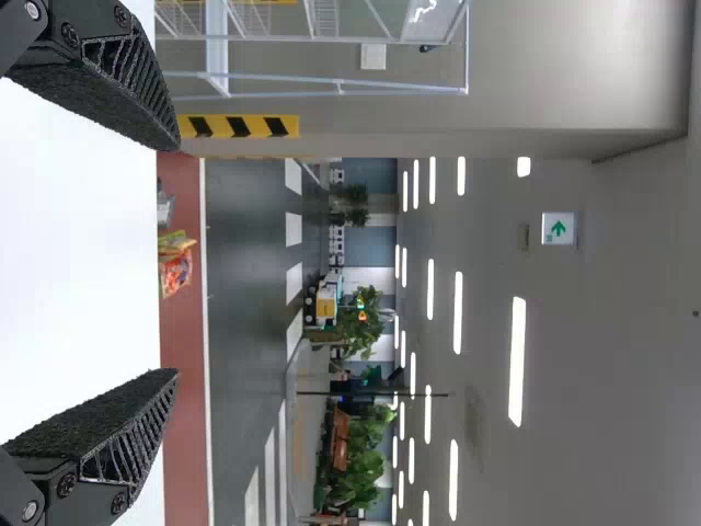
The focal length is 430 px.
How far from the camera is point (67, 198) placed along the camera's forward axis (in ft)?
1.346

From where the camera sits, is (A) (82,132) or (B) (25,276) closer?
(B) (25,276)

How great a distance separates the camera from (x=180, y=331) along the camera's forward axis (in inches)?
104.93

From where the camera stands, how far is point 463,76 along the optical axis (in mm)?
1925

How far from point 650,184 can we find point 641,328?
0.816 m

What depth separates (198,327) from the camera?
2.991 meters

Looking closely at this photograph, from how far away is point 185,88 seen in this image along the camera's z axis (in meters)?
2.093

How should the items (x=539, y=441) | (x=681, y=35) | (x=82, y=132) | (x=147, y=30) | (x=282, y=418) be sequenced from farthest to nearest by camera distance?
(x=282, y=418)
(x=539, y=441)
(x=681, y=35)
(x=147, y=30)
(x=82, y=132)

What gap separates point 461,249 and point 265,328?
10.592 feet

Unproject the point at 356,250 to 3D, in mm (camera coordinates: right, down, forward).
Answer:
(205, -254, 13099)

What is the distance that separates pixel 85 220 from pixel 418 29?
152.1 centimetres

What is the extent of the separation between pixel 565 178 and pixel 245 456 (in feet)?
12.737

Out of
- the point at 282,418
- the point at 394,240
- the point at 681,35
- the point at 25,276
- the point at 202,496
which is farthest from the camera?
the point at 394,240

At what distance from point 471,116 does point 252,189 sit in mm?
2998

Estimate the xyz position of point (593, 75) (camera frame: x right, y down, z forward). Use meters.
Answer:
(1.182, -0.893, 2.068)

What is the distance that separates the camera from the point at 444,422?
7.773 metres

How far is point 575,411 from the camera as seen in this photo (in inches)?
125.31

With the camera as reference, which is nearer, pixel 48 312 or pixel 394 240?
pixel 48 312

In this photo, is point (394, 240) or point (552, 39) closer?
point (552, 39)

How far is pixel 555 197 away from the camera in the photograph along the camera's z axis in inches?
137.49

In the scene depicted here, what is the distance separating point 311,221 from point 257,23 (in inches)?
311.90

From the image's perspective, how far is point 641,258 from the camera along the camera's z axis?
244.4cm

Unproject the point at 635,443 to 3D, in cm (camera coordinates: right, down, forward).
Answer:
(167.6, 108.2, 249.2)
